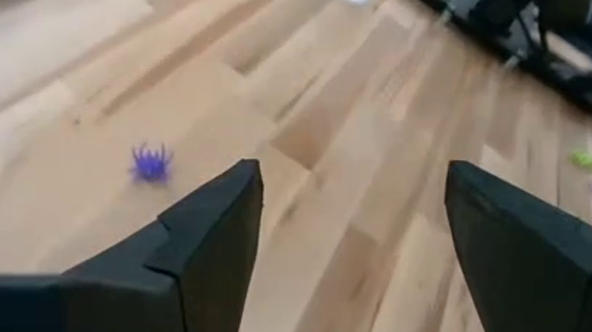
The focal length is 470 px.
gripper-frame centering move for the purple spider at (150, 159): left: 12.0 cm and down: 8.4 cm
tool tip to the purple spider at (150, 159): 23.1 cm
